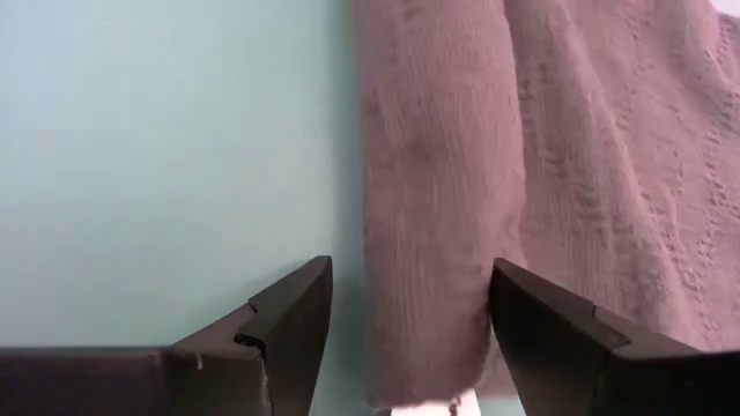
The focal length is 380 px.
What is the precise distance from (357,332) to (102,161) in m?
0.090

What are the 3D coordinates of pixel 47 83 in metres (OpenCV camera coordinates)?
(-0.092, -0.036, 0.106)

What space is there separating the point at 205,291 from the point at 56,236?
4.0 centimetres

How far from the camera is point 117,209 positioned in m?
0.103

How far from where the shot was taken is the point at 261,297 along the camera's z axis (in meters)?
0.076

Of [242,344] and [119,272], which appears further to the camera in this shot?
[119,272]

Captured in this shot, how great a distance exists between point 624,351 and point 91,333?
11.6cm

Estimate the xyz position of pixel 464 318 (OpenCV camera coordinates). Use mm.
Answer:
(25, 29, 100)

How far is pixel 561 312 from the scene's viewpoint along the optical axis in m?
0.072

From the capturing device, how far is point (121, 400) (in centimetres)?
3.6

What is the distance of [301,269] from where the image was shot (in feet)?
0.301

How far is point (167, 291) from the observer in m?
0.102

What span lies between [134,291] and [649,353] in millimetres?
114

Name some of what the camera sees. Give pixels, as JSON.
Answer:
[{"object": "roll", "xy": [428, 231]}]

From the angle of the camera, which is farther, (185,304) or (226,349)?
(185,304)

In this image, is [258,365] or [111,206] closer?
[258,365]

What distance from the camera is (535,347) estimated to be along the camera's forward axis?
0.260 feet

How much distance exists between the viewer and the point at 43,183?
0.099m
